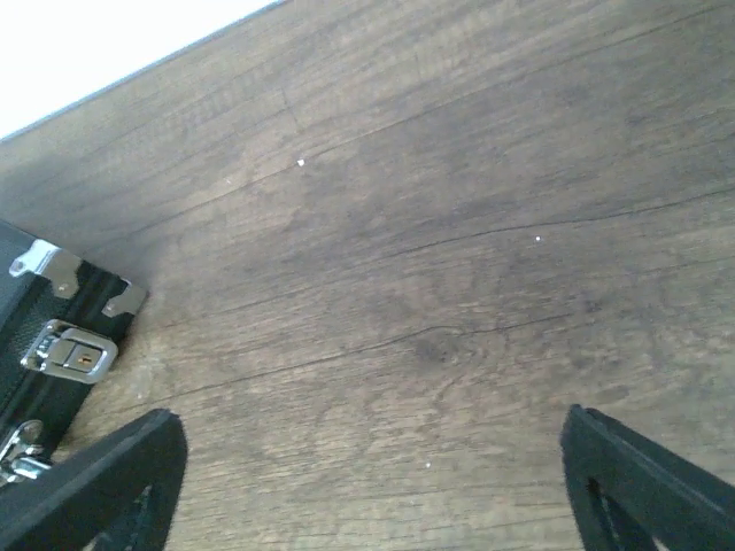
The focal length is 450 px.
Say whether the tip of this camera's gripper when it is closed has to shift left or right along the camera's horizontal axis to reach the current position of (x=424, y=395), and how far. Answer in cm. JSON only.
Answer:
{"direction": "right", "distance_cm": 2.3}

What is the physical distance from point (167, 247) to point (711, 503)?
11.27 inches

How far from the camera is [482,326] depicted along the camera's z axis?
0.19 m

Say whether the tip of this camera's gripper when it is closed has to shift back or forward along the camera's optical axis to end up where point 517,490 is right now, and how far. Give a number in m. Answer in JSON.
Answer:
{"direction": "forward", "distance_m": 0.068}

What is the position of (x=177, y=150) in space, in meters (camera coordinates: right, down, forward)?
(-0.134, -0.089, 0.318)

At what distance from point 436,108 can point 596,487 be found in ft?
0.71

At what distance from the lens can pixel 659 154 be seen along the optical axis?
7.66 inches

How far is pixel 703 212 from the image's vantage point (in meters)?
0.18

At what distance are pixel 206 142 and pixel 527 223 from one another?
0.22 meters

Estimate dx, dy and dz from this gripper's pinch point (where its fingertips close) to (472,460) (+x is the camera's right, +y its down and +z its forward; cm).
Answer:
(4.0, 3.8, 7.8)

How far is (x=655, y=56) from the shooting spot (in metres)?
0.21

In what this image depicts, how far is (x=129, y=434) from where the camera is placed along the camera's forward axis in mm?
81

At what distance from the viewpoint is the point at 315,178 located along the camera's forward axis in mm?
260

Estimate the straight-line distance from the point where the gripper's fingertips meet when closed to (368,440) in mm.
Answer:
101

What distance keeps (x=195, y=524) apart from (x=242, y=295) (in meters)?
0.11

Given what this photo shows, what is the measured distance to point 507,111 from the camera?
0.23 meters

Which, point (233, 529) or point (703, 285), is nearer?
point (703, 285)

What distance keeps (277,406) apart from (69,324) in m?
0.12

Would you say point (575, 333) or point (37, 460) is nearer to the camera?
point (575, 333)

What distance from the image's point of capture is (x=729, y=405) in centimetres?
15.2

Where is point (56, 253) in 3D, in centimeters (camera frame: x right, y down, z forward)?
(-15.0, -1.1, 21.6)

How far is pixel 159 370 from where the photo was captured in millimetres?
245

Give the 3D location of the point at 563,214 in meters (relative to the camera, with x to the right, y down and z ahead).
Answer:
(0.088, -0.027, 0.199)

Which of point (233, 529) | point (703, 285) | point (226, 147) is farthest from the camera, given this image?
point (226, 147)

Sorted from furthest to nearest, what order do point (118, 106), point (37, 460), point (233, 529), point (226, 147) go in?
point (118, 106)
point (226, 147)
point (37, 460)
point (233, 529)

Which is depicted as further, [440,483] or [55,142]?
[55,142]

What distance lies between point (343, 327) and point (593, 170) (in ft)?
0.45
